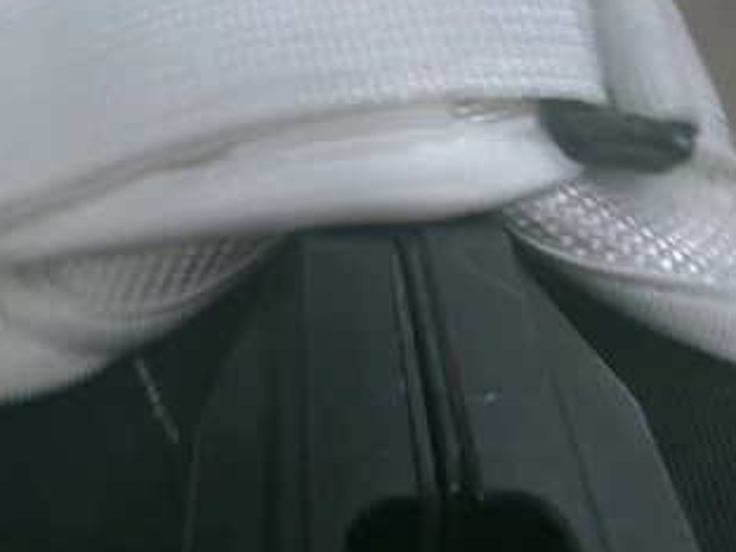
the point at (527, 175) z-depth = 79 mm
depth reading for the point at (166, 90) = 78 mm
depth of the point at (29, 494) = 85 mm
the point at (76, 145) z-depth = 79 mm
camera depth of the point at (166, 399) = 82 mm
